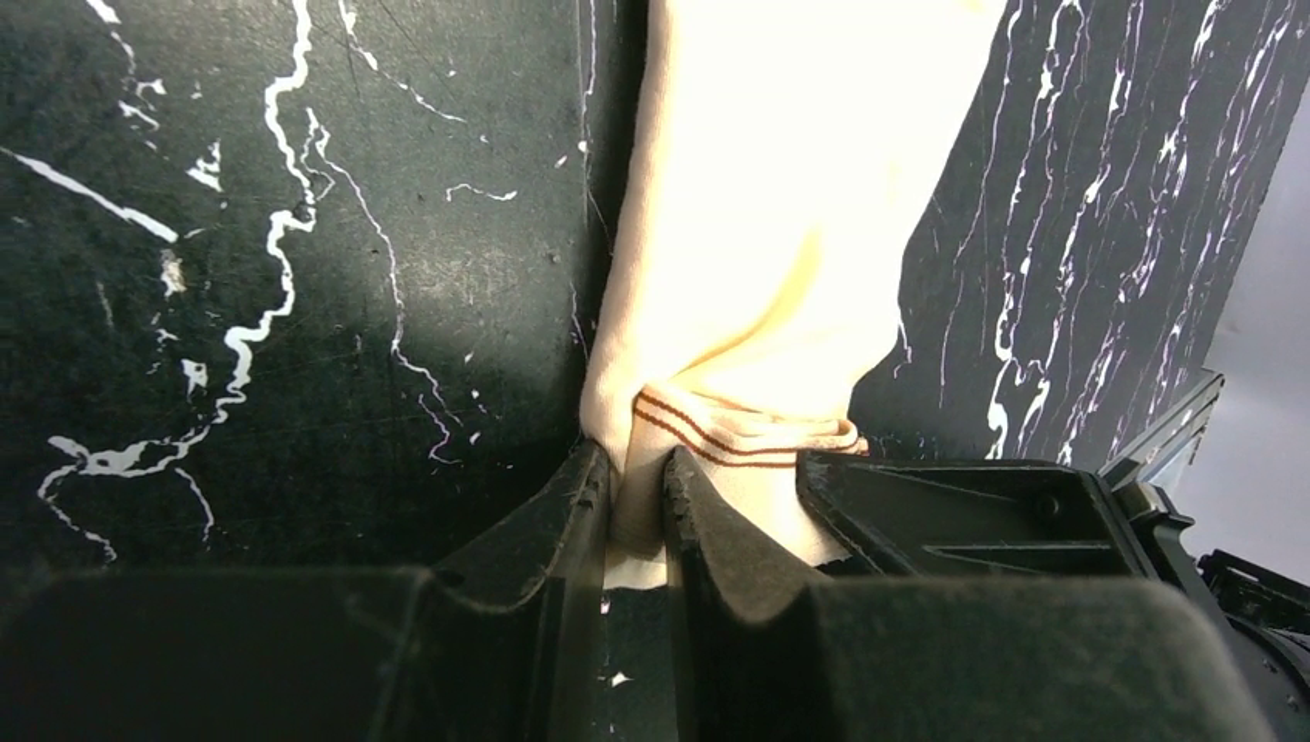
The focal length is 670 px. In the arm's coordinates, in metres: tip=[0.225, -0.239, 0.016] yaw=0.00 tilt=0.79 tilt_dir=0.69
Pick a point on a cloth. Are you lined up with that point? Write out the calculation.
Cloth: pixel (807, 93)
Where the gripper would land if lowered vertically: (632, 456)
Error right in the image ~ 0.047 m
Error up in the image ~ 0.075 m
Image right, in the arm's axes = (cos(yaw), sin(yaw)) = (cos(0.00), sin(0.00)) = (1.000, 0.000)
Image up, in the arm's axes = (-sin(yaw), cos(yaw)) = (0.000, 1.000)
Move = error right * image right + error up * image up = 0.047 * (1.000, 0.000) + 0.075 * (0.000, 1.000) = (0.047, 0.075) m
New position = tip + move = (0.225, -0.239) + (0.047, 0.075) = (0.272, -0.164) m
Length of the move = sqrt(0.047**2 + 0.075**2) = 0.089 m
Lined up (within 0.02 m)? 0.089 >= 0.02, so no
